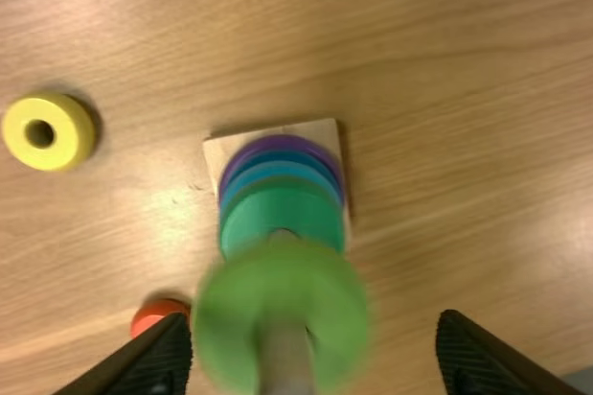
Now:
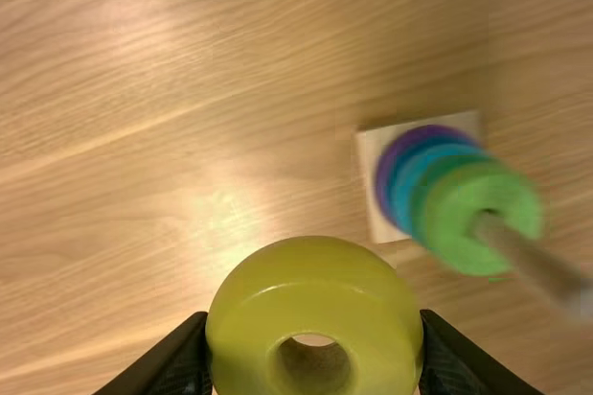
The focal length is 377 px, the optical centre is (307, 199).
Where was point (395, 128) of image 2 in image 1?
[243, 137]
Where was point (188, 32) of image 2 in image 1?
out of view
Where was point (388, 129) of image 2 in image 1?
[236, 138]
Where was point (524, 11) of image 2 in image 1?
[385, 12]
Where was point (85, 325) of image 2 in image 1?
out of view
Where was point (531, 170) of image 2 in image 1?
[399, 182]
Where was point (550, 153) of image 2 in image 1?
[418, 166]
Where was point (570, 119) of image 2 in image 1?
[437, 130]
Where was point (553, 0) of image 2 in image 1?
[415, 2]
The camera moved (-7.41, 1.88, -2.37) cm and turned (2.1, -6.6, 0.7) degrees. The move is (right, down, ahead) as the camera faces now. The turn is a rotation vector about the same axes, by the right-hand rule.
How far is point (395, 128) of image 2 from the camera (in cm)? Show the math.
Same point in image 1: (243, 137)
Lens distortion: small
Corrected for the turn = (243, 137) rotated by (-2.1, 6.6, -0.7) degrees = (287, 152)
Shift in x = 287 - 395 = -108 px
Pixels from centre = 287 - 307 = -20 px
Depth = (focal length * move right - pixels from centre * move ahead) / shift = (377 * (-7.41) - (-20) * (-2.37)) / (-108) = (-2793.57 - 47.4) / (-108) = -2840.97 / (-108) = 26.3 cm
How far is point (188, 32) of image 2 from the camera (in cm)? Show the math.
Same point in image 1: out of view, so can't triangulate
Depth ≈ 26.2 cm
